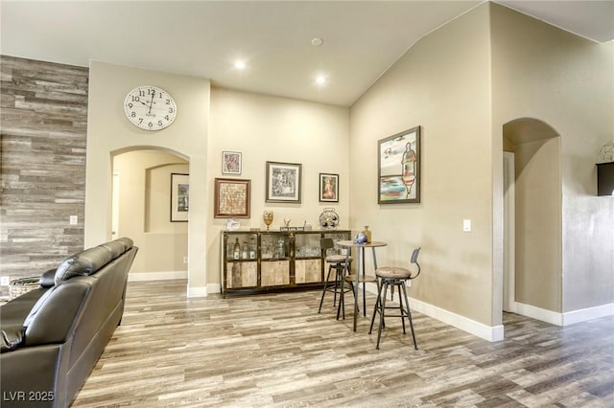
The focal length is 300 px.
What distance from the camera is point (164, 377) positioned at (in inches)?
93.6

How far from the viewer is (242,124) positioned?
5.19 m

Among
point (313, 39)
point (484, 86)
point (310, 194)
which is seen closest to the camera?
point (484, 86)

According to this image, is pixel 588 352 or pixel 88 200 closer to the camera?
pixel 588 352

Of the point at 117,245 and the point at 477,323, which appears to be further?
the point at 477,323

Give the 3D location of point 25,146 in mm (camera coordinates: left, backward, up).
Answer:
(3913, -4199, 807)

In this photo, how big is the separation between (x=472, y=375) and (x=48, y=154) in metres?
5.71

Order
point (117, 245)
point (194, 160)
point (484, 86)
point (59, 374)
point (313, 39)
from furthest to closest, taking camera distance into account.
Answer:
point (194, 160) > point (313, 39) > point (484, 86) > point (117, 245) > point (59, 374)

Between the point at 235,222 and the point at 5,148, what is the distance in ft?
10.7

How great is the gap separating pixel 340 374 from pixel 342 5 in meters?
3.73

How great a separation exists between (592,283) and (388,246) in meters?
2.53

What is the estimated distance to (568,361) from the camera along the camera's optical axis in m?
2.70

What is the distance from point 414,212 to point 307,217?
79.3 inches

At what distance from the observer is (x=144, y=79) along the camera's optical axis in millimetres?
4477

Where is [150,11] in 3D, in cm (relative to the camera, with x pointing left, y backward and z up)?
(176, -340, 217)

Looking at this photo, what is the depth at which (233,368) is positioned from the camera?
253 centimetres

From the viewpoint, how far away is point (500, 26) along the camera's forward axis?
3254mm

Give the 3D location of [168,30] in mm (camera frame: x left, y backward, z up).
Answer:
(1701, -3707, 2136)

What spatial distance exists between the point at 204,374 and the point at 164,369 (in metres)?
0.36

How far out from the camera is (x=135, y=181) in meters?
5.81

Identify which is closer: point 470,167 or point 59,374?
point 59,374

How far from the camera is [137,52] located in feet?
13.4

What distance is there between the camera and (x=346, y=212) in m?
5.84
